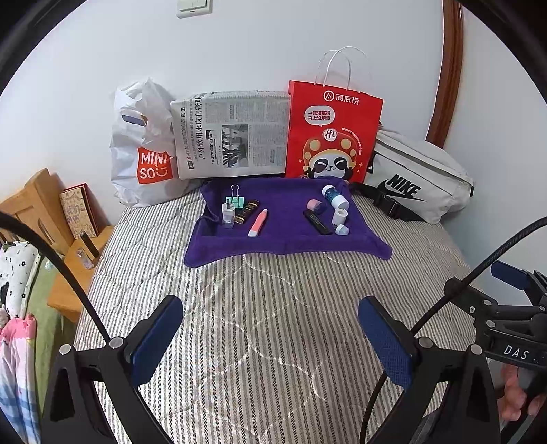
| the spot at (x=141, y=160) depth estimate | 39.3 cm. |
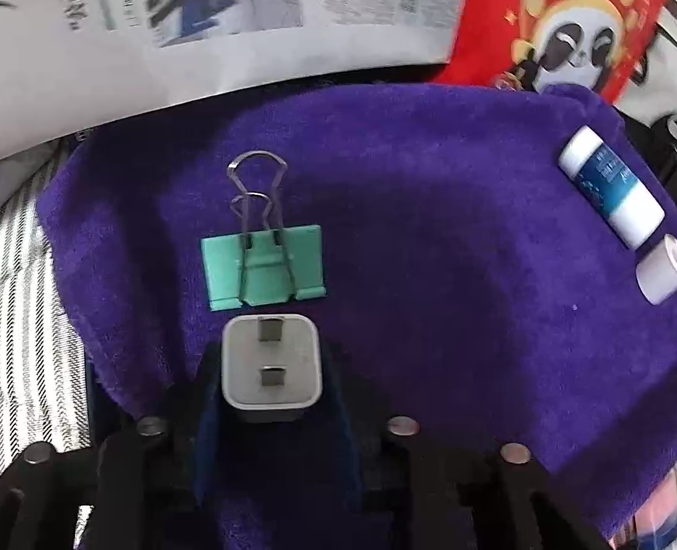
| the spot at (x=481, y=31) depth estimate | 16.9 cm. |
